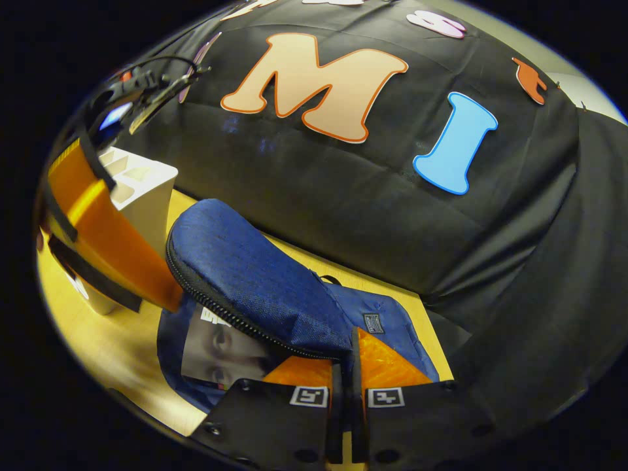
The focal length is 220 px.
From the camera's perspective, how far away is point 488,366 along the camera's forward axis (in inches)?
15.97

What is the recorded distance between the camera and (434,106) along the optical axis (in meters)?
0.33

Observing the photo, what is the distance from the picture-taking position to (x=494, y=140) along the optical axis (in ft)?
1.08

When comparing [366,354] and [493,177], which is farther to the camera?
[493,177]

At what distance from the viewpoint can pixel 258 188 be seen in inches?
20.42

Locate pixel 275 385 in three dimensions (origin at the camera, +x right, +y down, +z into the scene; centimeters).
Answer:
(-2.0, 7.0, 6.5)

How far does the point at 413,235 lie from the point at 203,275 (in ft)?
1.64

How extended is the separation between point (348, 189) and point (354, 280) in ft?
0.90

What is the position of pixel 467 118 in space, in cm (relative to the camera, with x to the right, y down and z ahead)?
(34.4, -33.0, 32.3)

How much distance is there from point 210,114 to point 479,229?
2.717 feet

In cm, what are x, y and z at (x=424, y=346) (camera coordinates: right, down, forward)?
(24.2, 29.1, 36.7)

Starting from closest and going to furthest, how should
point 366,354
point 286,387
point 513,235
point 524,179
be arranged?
point 286,387 < point 366,354 < point 524,179 < point 513,235

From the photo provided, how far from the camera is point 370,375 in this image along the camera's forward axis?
0.08 m

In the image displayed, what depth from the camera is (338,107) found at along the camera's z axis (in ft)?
1.24

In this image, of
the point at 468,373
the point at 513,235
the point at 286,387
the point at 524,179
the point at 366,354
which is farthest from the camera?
the point at 468,373

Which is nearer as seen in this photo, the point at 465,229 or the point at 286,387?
the point at 286,387

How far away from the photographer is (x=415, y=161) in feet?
1.33

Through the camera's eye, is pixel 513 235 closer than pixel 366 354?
No

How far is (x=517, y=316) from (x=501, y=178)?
52.4cm

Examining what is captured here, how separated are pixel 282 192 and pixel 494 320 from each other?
2.793 ft

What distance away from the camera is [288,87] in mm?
362

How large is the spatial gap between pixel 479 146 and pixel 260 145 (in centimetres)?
54.0

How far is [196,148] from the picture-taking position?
49.6 cm
